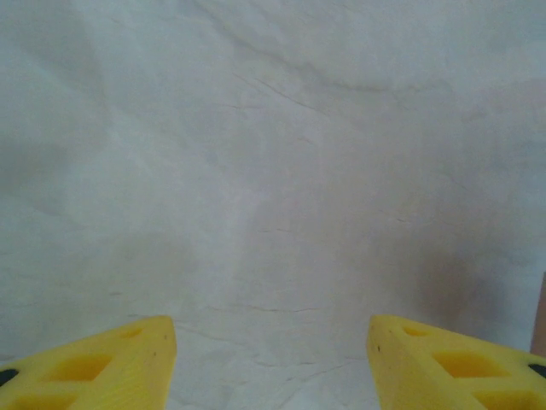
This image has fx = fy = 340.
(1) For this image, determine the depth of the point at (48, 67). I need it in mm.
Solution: It's 91 mm away.
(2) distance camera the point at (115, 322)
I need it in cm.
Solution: Approximately 10.5 cm.
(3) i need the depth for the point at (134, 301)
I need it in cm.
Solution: Close to 10.8 cm.
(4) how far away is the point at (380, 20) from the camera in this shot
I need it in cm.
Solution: Somewhere near 17.8 cm.
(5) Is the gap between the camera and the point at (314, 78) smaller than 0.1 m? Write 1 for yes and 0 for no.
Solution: 0
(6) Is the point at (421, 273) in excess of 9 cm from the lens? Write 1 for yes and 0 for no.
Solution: 1
